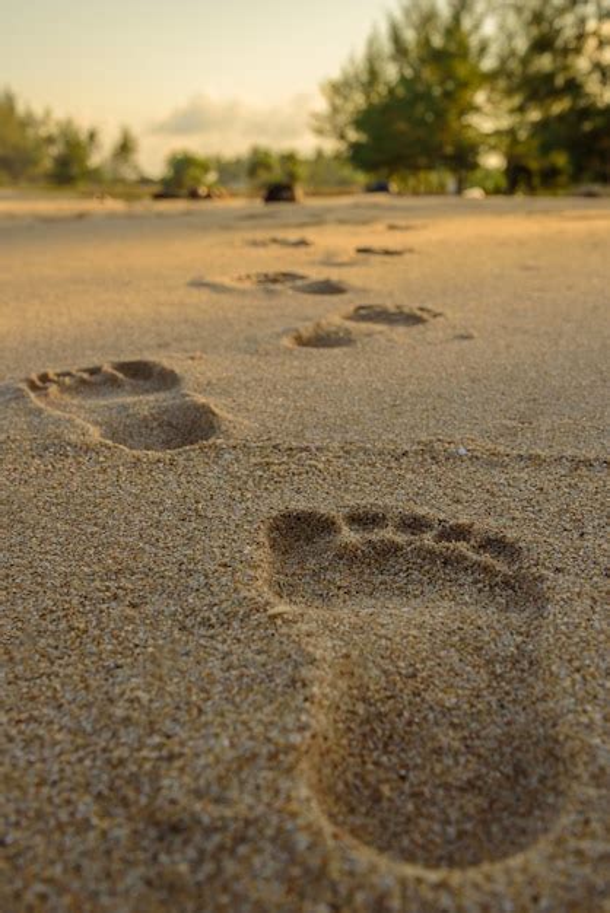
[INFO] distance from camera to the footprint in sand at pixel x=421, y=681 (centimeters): 41
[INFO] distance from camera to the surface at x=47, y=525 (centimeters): 47
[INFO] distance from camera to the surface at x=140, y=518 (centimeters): 48
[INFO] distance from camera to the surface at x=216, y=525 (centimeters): 47
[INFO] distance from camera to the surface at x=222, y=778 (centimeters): 39
